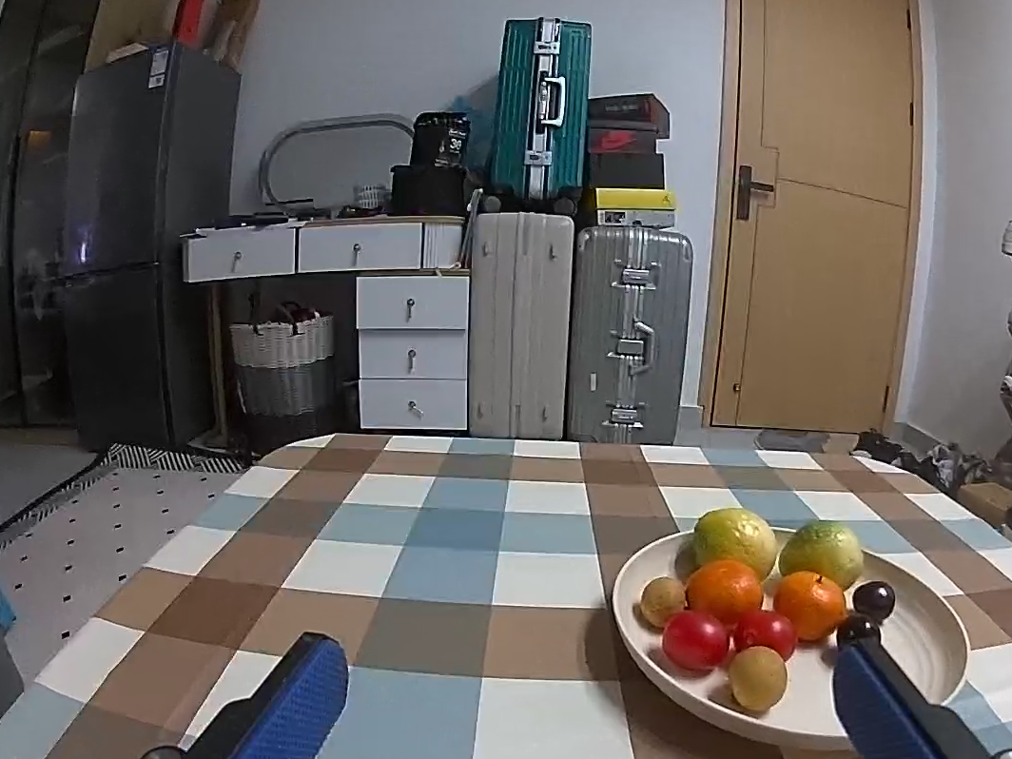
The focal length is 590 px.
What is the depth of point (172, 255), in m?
1.548
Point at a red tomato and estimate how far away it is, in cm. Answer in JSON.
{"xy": [698, 643], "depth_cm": 26.5}
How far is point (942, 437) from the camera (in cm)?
219.3
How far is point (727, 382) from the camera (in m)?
2.384
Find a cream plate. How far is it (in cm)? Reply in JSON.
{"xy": [925, 634], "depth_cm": 29.2}
